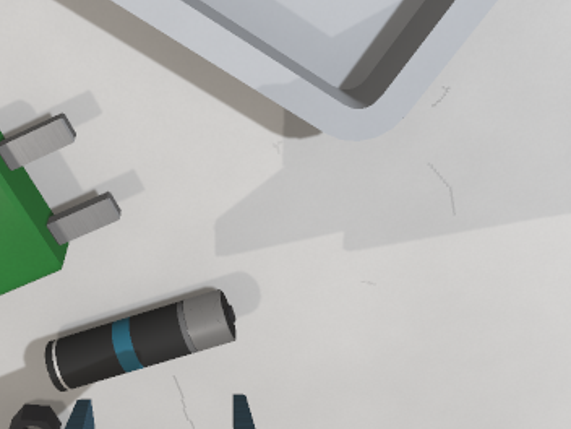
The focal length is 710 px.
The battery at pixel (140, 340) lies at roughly 18.2cm from the camera.
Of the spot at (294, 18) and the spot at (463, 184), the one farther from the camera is the spot at (463, 184).
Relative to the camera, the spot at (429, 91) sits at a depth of 17.5cm.
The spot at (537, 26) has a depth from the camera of 17.1cm.
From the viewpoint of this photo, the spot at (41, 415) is 20.1cm away.
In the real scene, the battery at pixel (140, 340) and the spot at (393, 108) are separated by 8.6cm, point to point.
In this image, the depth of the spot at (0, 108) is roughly 16.2cm.
